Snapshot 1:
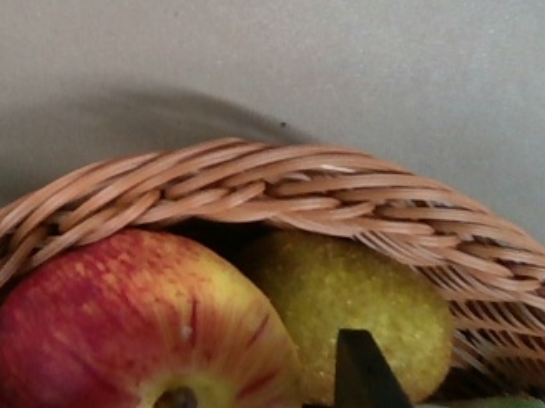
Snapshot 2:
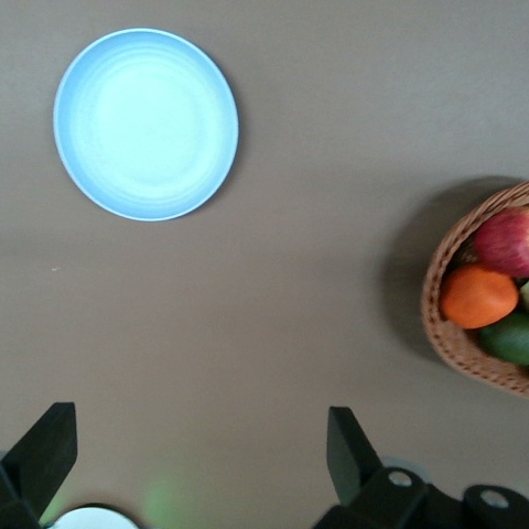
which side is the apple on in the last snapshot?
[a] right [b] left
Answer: [a] right
